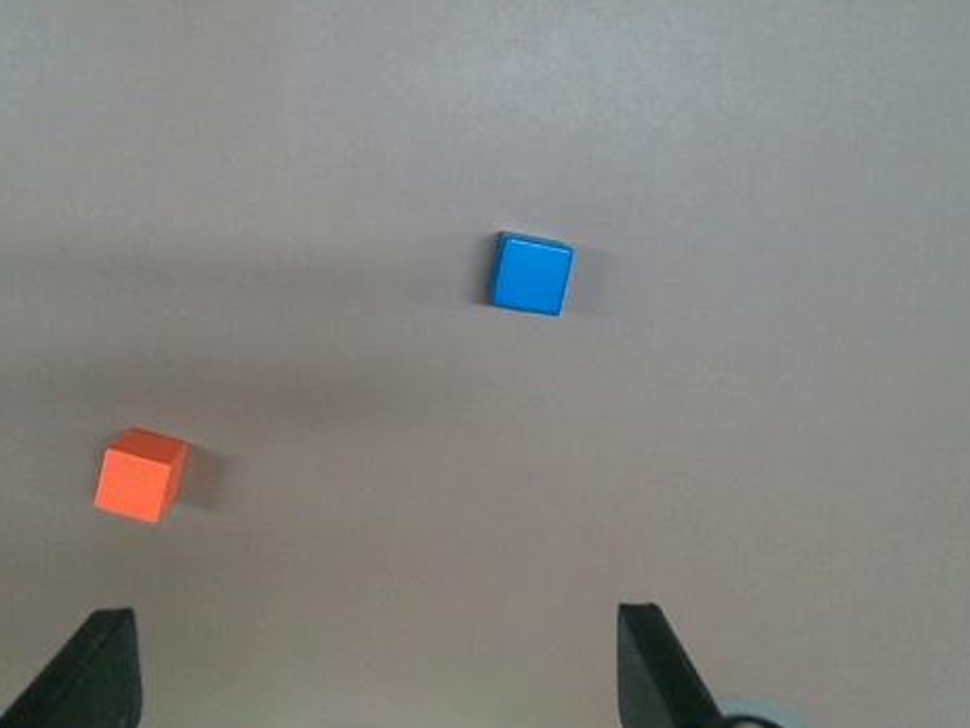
From this photo, how wide is the small matte crimson red cube at (144, 466) in meters?
0.055
Jaw opening for the blue block at (533, 268) in meters?
0.051
